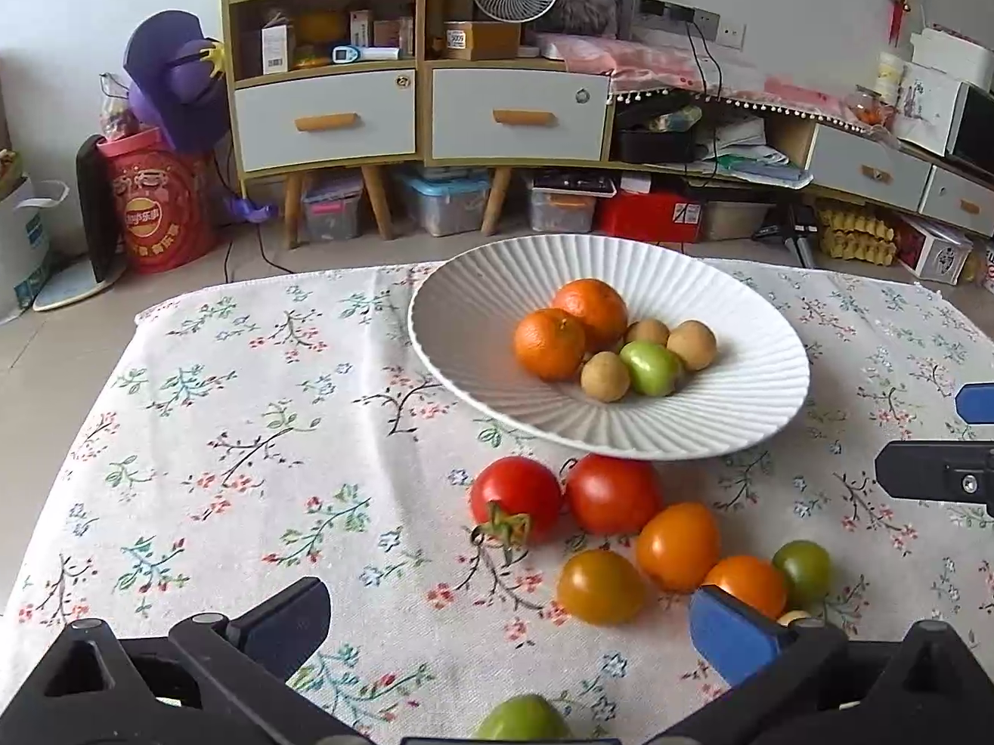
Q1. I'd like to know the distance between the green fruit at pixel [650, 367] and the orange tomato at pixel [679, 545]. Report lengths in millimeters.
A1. 106 millimeters

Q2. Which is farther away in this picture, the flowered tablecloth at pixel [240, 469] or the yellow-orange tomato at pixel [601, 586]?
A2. The flowered tablecloth

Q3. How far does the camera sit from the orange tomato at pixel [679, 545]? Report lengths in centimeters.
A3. 20.4 centimeters

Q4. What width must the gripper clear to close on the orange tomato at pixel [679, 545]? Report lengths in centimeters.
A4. 3.5 centimeters

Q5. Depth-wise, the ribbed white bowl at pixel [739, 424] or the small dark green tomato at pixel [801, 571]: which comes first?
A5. The small dark green tomato

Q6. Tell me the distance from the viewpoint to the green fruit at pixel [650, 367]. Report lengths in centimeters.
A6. 27.5 centimeters

